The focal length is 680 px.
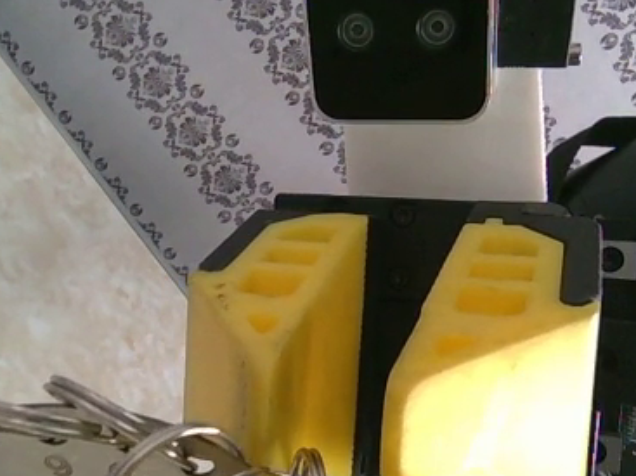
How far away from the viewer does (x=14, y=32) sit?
698mm

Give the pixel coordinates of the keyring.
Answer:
(307, 471)

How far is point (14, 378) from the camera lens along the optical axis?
0.431m

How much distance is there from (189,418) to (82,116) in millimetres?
658

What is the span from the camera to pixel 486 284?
111mm

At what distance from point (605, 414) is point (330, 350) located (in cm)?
8.0

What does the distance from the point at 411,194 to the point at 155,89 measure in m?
0.564

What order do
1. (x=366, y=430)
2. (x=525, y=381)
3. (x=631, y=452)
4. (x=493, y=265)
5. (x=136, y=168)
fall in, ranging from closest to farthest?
(x=525, y=381), (x=493, y=265), (x=366, y=430), (x=631, y=452), (x=136, y=168)

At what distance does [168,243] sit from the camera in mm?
746

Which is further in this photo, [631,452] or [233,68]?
[233,68]

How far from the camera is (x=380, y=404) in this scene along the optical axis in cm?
16.5

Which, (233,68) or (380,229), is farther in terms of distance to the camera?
(233,68)

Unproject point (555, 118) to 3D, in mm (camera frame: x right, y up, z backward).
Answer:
(223, 112, -645)

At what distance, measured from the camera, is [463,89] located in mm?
162

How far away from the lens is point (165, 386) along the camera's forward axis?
0.556 m

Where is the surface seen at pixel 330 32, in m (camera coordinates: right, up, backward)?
(0.003, 0.049, -0.165)

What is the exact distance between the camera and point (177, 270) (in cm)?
75.3

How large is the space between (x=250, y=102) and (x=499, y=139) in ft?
1.775
